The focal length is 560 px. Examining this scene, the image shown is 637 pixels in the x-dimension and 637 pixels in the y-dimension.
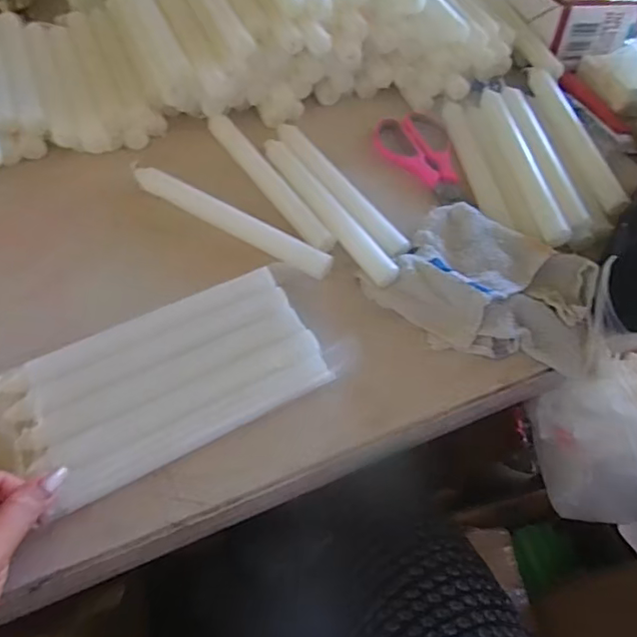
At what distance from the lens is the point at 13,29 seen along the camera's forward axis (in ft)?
2.028

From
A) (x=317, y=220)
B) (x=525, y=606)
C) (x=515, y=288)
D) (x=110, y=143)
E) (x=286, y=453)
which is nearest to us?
(x=286, y=453)

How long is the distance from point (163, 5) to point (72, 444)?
457mm

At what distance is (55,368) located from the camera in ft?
1.316

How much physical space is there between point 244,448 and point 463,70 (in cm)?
46.3

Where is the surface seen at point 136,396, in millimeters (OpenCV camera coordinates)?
(-123, 52, 394)

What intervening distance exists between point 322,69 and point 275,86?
50 millimetres

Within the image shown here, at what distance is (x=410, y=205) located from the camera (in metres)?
0.504

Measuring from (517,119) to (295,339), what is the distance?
331mm

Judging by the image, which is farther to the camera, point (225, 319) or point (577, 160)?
point (577, 160)

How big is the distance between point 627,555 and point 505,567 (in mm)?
190

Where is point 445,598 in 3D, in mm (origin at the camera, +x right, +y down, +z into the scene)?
(105, 228, 464)

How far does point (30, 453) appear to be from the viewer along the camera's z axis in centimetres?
36.9

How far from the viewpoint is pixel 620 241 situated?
1.514 feet

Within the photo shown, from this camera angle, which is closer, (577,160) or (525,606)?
(577,160)

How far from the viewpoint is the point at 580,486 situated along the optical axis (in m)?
0.498

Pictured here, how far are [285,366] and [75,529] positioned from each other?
165 mm

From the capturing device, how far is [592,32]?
23.82 inches

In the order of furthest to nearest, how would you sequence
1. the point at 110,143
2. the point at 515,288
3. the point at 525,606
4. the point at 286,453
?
the point at 525,606 → the point at 110,143 → the point at 515,288 → the point at 286,453

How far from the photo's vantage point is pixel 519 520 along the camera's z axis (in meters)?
0.896

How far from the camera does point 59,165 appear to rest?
1.756 feet

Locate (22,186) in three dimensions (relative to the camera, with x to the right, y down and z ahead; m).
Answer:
(-0.268, -0.122, 0.522)
